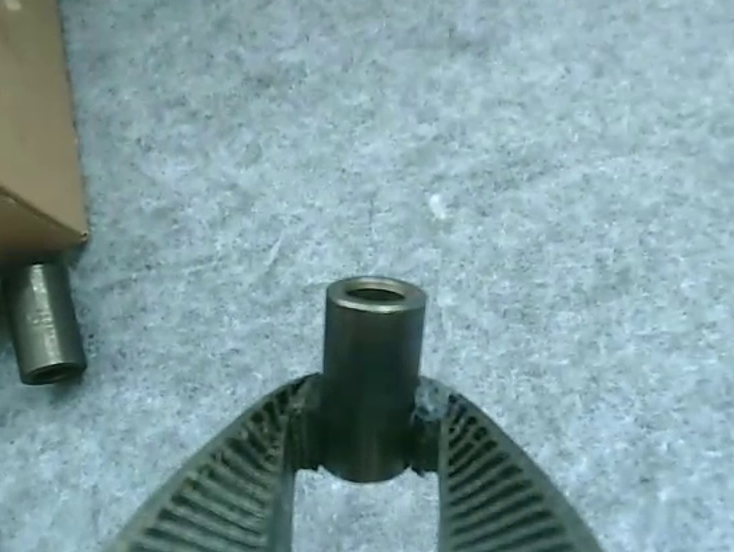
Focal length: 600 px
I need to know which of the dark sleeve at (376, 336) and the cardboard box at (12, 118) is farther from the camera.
cardboard box

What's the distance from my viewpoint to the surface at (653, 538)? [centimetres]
15.6

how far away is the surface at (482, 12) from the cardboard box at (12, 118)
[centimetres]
15.5

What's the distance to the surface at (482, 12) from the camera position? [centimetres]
21.2

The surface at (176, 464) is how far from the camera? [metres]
0.184

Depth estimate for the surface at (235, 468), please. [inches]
3.8

